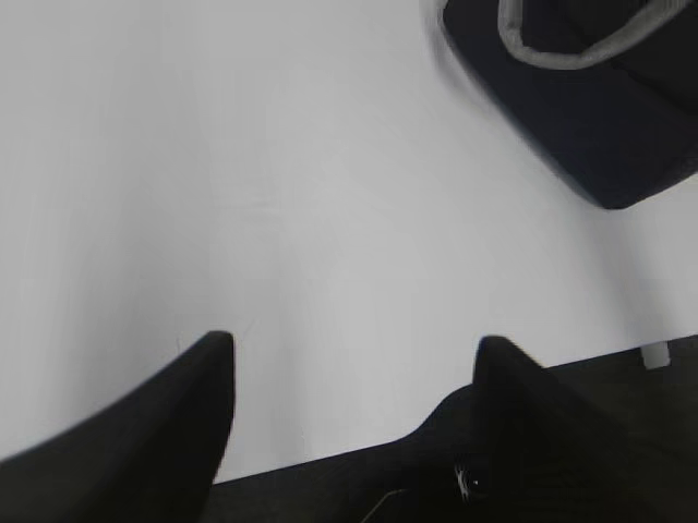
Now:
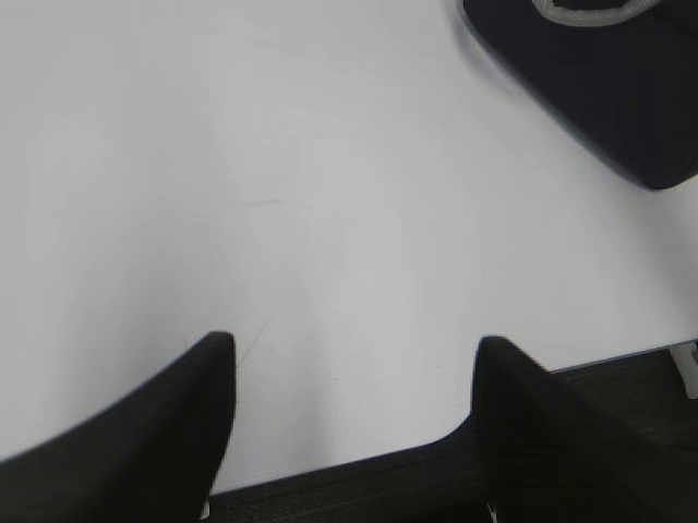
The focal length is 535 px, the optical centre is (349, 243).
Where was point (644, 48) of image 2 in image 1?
[602, 89]
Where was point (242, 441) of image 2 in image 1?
[232, 436]
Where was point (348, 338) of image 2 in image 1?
[326, 344]
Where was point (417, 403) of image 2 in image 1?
[385, 403]
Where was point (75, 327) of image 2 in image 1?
[82, 332]
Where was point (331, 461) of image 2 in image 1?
[311, 456]
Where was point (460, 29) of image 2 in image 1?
[440, 43]
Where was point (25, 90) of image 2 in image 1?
[23, 99]
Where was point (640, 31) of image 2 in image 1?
[599, 74]
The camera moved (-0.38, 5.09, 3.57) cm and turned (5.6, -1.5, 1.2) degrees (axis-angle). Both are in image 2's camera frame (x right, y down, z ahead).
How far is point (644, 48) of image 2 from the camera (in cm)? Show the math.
Match in image 1: (602, 89)
Lens distortion: small
Without the rotation = (602, 89) rotated by (-5.6, 1.5, -1.2) degrees = (610, 137)
Shift in y = 137 − 48 = 89 px
Pixels from centre = 137 − 243 = -106 px
Depth = (focal length × move down − pixels from centre × move ahead) ÷ shift = (535 × 5.09 − (-106) × 3.57) ÷ 89 = (2723.15 − (-378.42)) ÷ 89 = 3101.57 ÷ 89 = 34.8 cm
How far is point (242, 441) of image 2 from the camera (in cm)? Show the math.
Match in image 1: (232, 436)
Lens distortion: small
Without the rotation = (232, 436) rotated by (-5.6, 1.5, -1.2) degrees = (247, 499)
Shift in y = 499 − 441 = 58 px
Pixels from centre = 499 − 243 = 256 px
Depth = (focal length × move down − pixels from centre × move ahead) ÷ shift = (535 × 5.09 − 256 × 3.57) ÷ 58 = (2723.15 − 913.92) ÷ 58 = 1809.23 ÷ 58 = 31.2 cm
